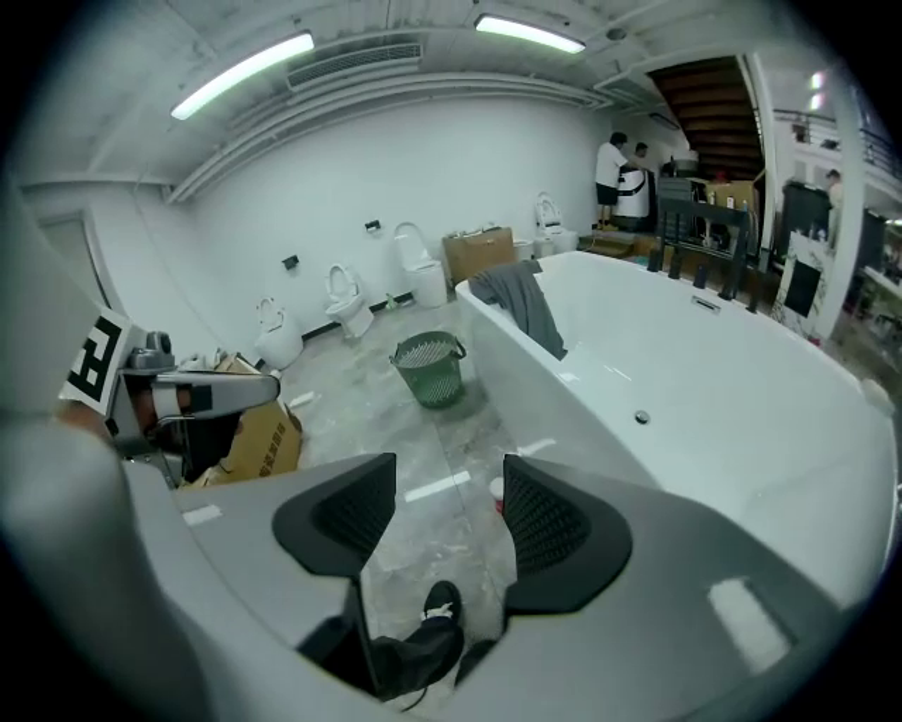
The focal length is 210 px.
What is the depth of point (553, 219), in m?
2.657
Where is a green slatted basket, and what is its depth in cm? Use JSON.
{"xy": [430, 374], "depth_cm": 97.1}
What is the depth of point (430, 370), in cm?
95.3
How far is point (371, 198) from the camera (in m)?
2.094
